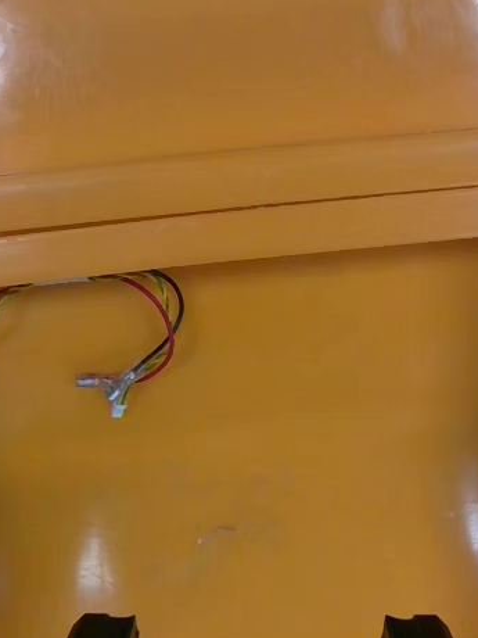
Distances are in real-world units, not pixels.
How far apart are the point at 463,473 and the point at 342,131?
0.558 feet

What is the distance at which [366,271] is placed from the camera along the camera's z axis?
237mm

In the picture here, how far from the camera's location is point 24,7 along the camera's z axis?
216 mm

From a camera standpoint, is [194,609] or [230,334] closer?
[230,334]

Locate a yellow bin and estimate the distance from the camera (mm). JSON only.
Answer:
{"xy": [330, 477], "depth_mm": 261}

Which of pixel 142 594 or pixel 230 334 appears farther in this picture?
pixel 142 594

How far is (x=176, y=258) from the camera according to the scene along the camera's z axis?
17.3 centimetres

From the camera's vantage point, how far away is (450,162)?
0.543 feet

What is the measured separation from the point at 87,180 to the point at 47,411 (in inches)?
5.05

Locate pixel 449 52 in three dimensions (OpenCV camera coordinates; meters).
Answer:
(0.082, -0.104, 0.217)

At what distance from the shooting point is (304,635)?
11.19 inches

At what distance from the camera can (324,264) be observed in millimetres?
237

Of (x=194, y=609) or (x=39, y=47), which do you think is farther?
(x=194, y=609)

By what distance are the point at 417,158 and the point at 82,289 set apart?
14.7 centimetres

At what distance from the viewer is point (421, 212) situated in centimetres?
16.9

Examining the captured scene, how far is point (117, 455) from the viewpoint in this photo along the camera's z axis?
10.24 inches

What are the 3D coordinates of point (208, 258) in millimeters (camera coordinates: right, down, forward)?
(-9, -18, 172)

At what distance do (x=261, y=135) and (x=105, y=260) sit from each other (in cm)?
9.1
